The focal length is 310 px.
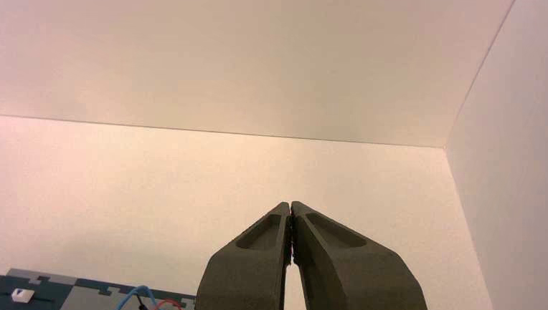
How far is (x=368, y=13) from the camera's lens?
0.495 m

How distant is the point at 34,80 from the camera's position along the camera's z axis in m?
0.685

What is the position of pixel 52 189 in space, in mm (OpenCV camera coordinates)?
(-438, 68, 598)

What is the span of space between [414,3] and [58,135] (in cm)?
78.8

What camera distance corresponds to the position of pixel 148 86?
65.2 centimetres

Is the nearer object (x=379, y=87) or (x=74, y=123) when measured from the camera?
(x=379, y=87)

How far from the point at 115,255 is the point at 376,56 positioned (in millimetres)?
564

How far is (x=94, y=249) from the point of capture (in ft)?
1.682

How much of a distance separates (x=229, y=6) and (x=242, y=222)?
37.4 centimetres

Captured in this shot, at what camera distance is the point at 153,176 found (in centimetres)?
61.9

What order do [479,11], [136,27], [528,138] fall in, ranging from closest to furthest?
[528,138] → [479,11] → [136,27]

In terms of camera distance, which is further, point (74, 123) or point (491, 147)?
point (74, 123)

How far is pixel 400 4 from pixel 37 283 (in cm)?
65.6

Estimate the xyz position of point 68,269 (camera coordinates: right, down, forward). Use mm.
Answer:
(-332, 186, 487)

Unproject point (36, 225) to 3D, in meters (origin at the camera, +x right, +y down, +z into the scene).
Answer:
(-0.426, 0.127, 0.542)

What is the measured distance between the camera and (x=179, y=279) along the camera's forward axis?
1.560 feet

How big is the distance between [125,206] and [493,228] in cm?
63.1

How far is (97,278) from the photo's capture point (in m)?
0.478

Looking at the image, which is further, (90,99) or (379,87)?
(90,99)

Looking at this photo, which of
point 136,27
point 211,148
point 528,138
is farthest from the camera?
point 211,148

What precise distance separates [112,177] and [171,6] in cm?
35.1

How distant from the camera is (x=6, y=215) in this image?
555mm

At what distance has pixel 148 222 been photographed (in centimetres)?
54.7
